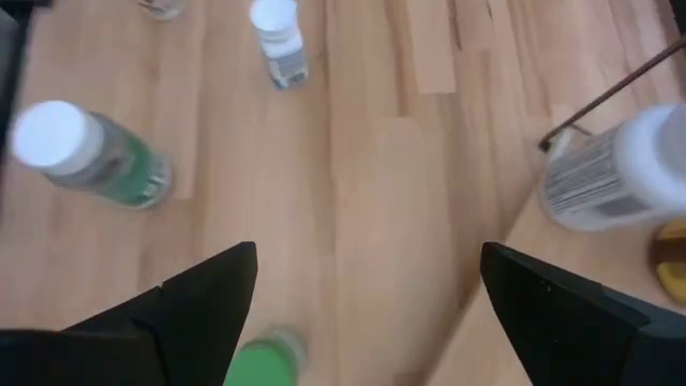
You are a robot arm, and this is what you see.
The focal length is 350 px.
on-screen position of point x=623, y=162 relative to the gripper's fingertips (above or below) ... above
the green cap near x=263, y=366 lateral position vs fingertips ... left by 6 centimeters
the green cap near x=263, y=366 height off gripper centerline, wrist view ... down by 12 centimeters
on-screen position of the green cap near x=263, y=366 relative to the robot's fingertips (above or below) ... below
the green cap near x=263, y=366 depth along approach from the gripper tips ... 7 centimeters
